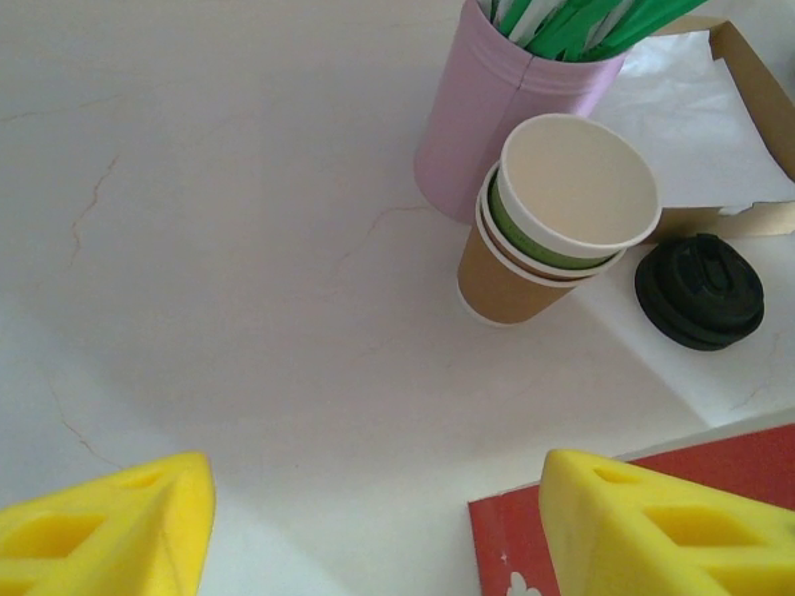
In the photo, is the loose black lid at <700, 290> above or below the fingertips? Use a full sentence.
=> The loose black lid at <700, 290> appears above the fingertips in the photo.
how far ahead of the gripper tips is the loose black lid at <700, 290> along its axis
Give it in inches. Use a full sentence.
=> Only counting the approach direction, the loose black lid at <700, 290> is forward of the fingertip plane by 10.5 inches.
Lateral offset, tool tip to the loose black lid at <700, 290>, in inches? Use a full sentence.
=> Taken left-right from the claw, the loose black lid at <700, 290> is located 9.3 inches right.
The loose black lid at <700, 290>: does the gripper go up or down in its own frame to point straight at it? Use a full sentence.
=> In gripper coordinates, pointing straight at the loose black lid at <700, 290> requires the gripper to move down.
